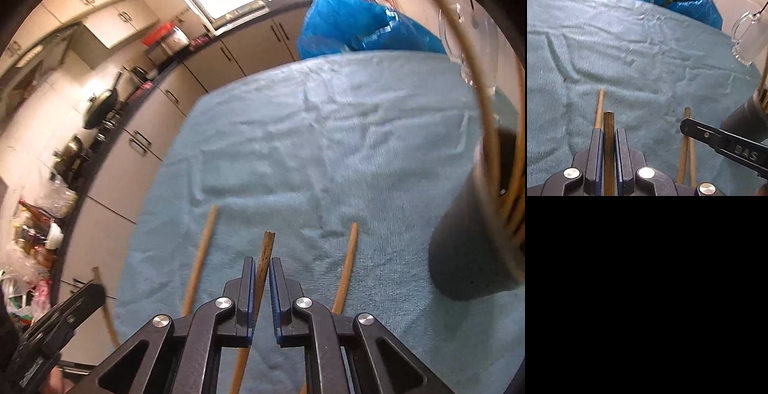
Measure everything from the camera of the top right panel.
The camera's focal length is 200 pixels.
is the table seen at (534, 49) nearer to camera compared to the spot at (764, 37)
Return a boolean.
True
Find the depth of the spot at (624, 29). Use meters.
Around 0.388 meters.
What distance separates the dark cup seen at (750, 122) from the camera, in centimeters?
The camera is 27.1 centimeters from the dark cup seen at (750, 122).
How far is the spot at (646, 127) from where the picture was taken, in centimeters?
The camera is 27.3 centimeters from the spot at (646, 127).
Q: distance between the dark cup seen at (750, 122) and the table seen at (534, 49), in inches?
About 14.0 inches, straight-line.
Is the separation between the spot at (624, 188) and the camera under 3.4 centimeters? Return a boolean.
False
